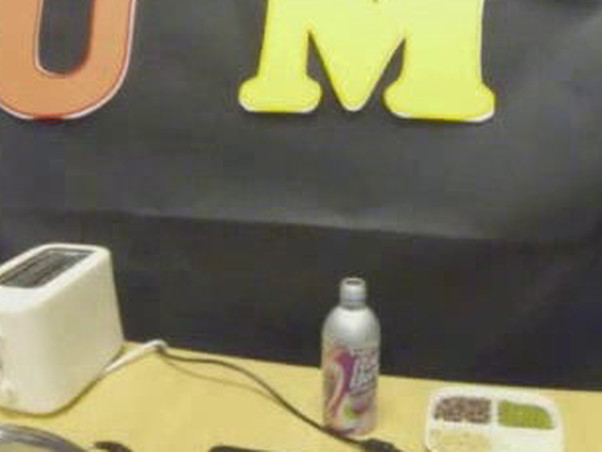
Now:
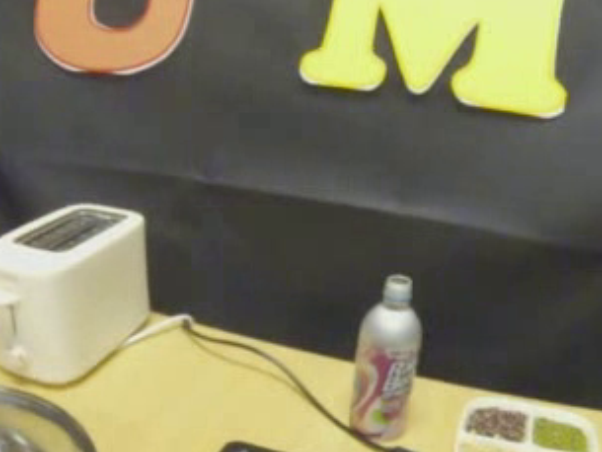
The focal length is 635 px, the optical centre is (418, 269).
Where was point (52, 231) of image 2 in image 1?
[24, 271]
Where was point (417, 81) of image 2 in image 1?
[352, 99]
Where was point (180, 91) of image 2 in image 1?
[128, 129]
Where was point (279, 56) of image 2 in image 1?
[218, 87]
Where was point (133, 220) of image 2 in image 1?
[98, 254]
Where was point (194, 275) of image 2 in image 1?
[161, 302]
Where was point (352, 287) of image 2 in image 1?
[313, 301]
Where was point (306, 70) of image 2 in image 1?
[245, 98]
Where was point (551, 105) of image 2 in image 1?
[481, 109]
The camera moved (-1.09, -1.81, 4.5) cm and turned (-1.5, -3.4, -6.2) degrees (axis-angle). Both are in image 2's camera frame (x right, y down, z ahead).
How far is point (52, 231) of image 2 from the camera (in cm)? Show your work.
Same point in image 1: (24, 271)
Lens distortion: too large to triangulate
Estimated depth ≈ 68.9 cm
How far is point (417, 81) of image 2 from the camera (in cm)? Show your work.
Same point in image 1: (352, 99)
Lens distortion: too large to triangulate
Estimated depth ≈ 80.0 cm
